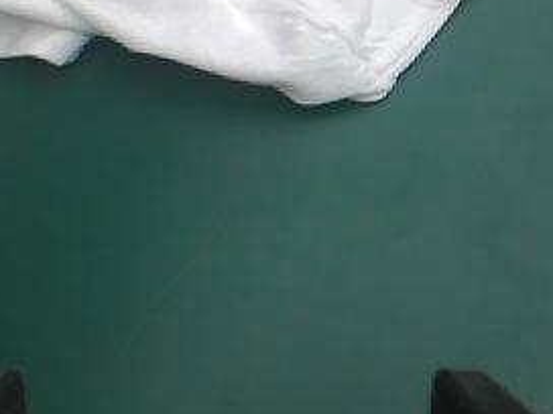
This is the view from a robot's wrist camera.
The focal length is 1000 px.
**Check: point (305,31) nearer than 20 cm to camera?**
no

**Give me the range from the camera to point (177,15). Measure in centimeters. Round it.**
Estimated at 34 cm.

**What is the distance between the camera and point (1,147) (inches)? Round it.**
Around 14 in.

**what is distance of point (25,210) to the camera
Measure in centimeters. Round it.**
I'd estimate 35 cm.

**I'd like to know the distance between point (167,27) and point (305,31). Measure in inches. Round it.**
Just about 2 in.

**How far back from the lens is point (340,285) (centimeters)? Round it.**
Estimated at 34 cm.

